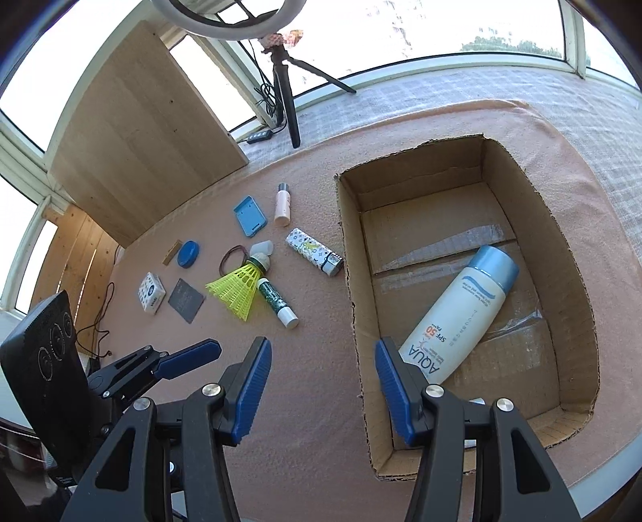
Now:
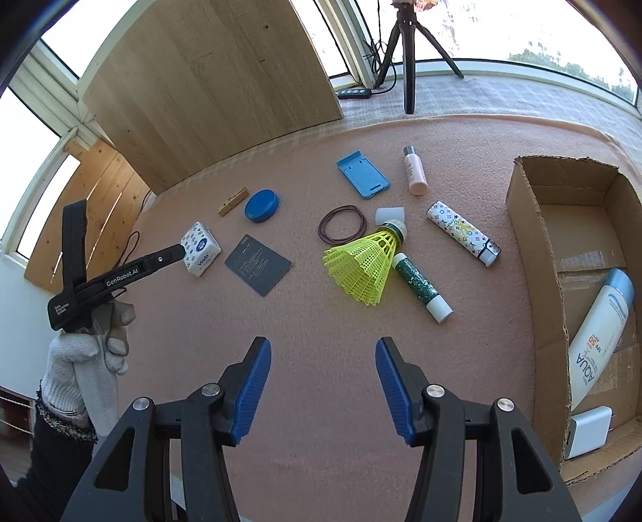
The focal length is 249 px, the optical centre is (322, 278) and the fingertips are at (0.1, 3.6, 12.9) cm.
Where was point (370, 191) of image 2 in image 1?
[252, 231]
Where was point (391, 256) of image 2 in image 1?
[252, 282]
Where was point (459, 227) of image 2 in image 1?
[306, 248]
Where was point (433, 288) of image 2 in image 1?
[283, 302]
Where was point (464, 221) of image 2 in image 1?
[312, 240]
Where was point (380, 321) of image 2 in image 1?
[253, 332]
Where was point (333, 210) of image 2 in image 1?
[229, 251]
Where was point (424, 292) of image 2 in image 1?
[274, 306]
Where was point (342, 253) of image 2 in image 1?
[210, 287]
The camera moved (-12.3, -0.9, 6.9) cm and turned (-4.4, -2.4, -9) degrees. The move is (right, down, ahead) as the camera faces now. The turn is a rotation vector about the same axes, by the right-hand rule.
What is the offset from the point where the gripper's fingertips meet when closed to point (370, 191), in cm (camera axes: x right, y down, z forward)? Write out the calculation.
Match in image 1: (252, 231)
Lens distortion: too large to triangulate
Depth by eye: about 25.7 cm
Right of the camera: about 5.2 cm
Down from the camera: about -9.5 cm
From the fingertips = (right, down, depth) - fingertips = (5.2, -9.5, 25.7) - (0.1, 3.6, 12.9) = (5.1, -13.1, 12.8) cm
If I closed now, would that point be between the fingertips? no
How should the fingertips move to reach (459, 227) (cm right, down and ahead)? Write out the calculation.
Match in image 1: (306, 248)
Lens distortion: too large to triangulate
Depth by eye: about 19.7 cm
Right of the camera: about 12.3 cm
Down from the camera: about -4.6 cm
From the fingertips = (right, down, depth) - fingertips = (12.3, -4.6, 19.7) - (0.1, 3.6, 12.9) = (12.2, -8.2, 6.8) cm
If I closed now, would that point be between the fingertips? no
